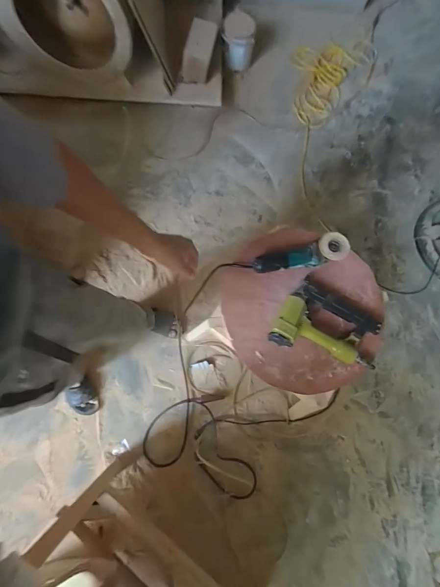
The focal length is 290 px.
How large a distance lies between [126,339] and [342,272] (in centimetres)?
89.9

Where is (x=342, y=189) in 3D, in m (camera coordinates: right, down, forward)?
(0.604, -0.515, 1.436)

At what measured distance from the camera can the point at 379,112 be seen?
157.3 centimetres

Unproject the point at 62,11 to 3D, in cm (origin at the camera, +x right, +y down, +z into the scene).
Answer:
(-64.9, -116.2, 119.7)

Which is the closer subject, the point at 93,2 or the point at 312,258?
the point at 312,258

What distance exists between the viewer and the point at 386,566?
1.082m

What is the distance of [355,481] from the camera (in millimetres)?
1195

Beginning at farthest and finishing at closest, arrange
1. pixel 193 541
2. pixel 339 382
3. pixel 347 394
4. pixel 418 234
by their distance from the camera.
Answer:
pixel 418 234 > pixel 347 394 > pixel 193 541 > pixel 339 382

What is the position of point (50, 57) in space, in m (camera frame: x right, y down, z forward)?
(-0.764, -1.067, 1.311)

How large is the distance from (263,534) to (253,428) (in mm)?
374

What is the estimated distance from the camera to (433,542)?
1109 millimetres

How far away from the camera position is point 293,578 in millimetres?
1089

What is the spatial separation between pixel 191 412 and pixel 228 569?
0.550 meters

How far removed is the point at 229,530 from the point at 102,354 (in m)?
0.833

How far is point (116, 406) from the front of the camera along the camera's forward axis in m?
1.200

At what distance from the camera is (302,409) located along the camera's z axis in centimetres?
117.6

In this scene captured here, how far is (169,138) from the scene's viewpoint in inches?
61.86

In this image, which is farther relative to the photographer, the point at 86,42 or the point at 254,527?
the point at 86,42

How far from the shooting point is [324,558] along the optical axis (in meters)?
1.105

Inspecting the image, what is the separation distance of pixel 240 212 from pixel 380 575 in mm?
1589

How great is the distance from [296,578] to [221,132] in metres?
1.991

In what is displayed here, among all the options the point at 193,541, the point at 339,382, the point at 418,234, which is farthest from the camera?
the point at 418,234

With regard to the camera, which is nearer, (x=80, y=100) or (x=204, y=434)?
(x=204, y=434)
